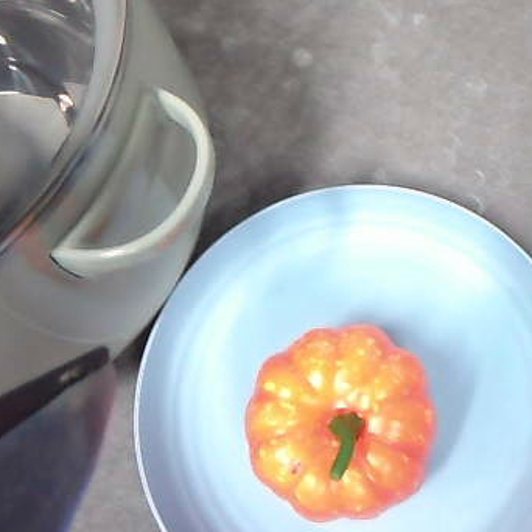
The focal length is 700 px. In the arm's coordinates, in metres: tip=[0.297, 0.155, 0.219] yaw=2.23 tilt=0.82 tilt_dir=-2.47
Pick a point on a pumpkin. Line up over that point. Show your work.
Pumpkin: pixel (338, 422)
Where the gripper would land: (363, 468)
Offset right in the image ≈ -0.010 m
Offset up in the image ≈ 0.017 m
Image right, in the arm's axes = (cos(yaw), sin(yaw)) = (cos(2.23), sin(2.23)) = (-0.612, 0.790)
Image up, in the arm's axes = (-sin(yaw), cos(yaw)) = (-0.790, -0.612)
Move = offset right * image right + offset up * image up = -0.010 * (-0.612, 0.790) + 0.017 * (-0.790, -0.612) = (-0.007, -0.018) m
New position = tip + move = (0.297, 0.155) + (-0.007, -0.018) = (0.290, 0.137) m
Length of the move = sqrt((-0.007)^2 + (-0.018)^2) = 0.019 m
Lined up before moving (within 0.02 m)? 0.019 < 0.02, so yes
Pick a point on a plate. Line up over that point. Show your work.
Plate: pixel (475, 297)
Where the gripper would land: (363, 468)
Offset right in the image ≈ 0.054 m
Offset up in the image ≈ 0.086 m
Image right, in the arm's axes = (cos(yaw), sin(yaw)) = (cos(2.23), sin(2.23)) = (-0.612, 0.790)
Image up, in the arm's axes = (-sin(yaw), cos(yaw)) = (-0.790, -0.612)
Move = offset right * image right + offset up * image up = 0.054 * (-0.612, 0.790) + 0.086 * (-0.790, -0.612) = (-0.101, -0.010) m
New position = tip + move = (0.297, 0.155) + (-0.101, -0.010) = (0.196, 0.145) m
Length of the move = sqrt((-0.101)^2 + (-0.010)^2) = 0.101 m
Lined up before moving (within 0.02 m)? 0.101 >= 0.02, so no
